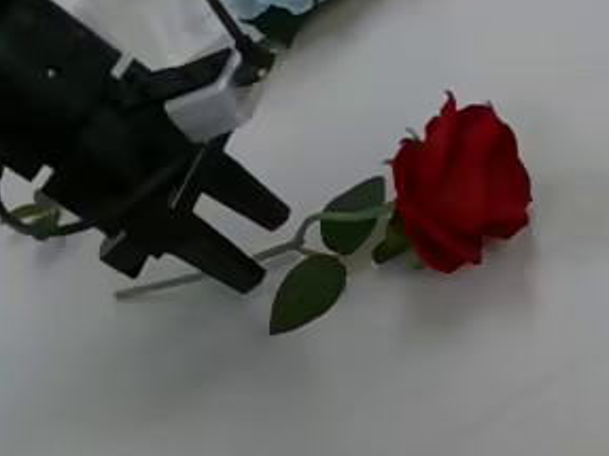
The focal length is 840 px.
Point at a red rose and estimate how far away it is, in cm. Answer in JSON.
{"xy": [467, 179], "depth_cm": 43.0}
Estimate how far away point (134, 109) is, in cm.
43.4
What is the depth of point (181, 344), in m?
0.53
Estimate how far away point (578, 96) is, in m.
0.52
